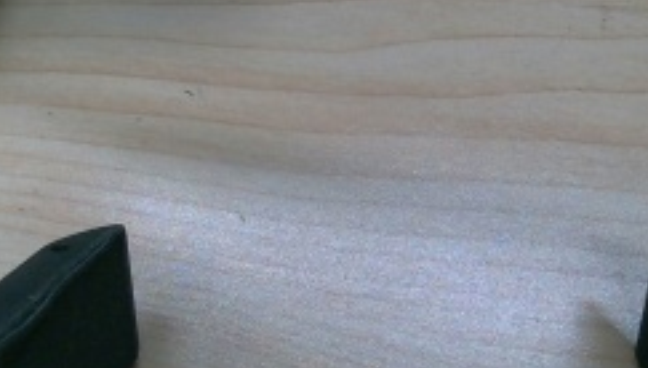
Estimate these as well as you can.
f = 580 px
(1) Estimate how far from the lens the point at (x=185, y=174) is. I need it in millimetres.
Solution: 61
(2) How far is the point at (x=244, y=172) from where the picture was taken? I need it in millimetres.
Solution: 61
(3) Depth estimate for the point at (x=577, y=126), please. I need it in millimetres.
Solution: 63
